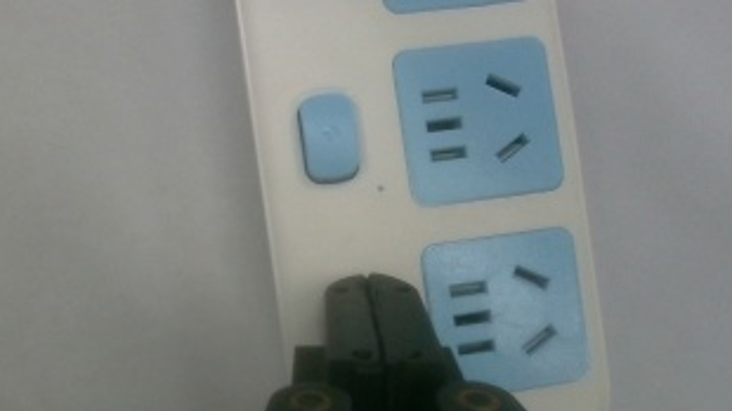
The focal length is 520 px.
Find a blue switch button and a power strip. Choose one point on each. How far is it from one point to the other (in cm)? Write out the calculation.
Blue switch button: at (327, 114), depth ≈ 10.7 cm
Power strip: at (419, 171), depth ≈ 10.9 cm
Difference in the image plane ≈ 2.3 cm
Depth difference = 10.9 - 10.7 = 0.2 cm
Distance = √(difference in the image plane² + depth difference²) = √(2.3² + 0.2²) = 2.3 cm
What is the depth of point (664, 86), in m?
0.143
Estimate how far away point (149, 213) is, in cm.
13.3
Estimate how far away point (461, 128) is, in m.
0.109
